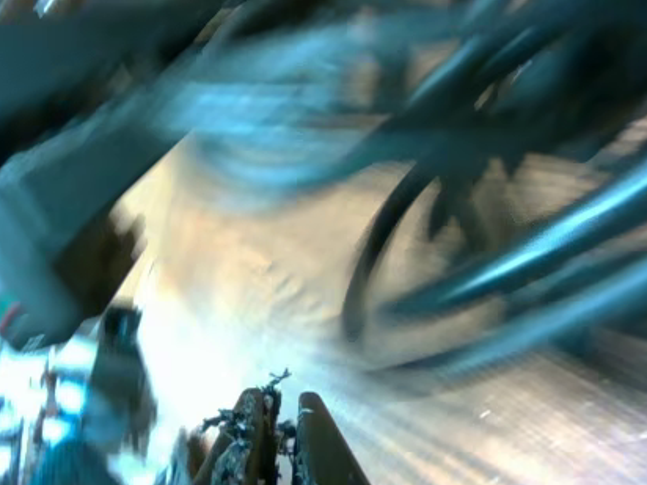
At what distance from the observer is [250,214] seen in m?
0.535

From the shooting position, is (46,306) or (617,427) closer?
(46,306)

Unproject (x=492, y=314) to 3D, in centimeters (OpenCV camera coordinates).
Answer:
(7.9, 3.4, 24.5)

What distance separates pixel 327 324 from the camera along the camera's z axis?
0.363 meters

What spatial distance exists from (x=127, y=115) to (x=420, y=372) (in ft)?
0.727

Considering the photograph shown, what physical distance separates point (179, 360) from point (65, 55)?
0.586 meters

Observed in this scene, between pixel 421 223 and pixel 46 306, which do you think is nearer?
pixel 46 306

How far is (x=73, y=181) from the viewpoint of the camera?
3.81 inches

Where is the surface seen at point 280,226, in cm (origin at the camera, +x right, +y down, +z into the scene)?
(-4.0, -1.4, 46.6)

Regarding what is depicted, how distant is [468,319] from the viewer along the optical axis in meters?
0.257

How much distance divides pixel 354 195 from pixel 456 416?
175 millimetres

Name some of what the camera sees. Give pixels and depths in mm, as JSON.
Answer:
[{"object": "bright glare", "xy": [250, 289], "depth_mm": 492}]

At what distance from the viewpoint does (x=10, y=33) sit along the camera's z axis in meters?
0.085

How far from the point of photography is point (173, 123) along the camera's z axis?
3.68 inches

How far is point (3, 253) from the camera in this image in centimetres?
10.1

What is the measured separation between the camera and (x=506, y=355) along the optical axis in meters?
0.234

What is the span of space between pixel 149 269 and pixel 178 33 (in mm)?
853

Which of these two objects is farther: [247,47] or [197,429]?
[197,429]
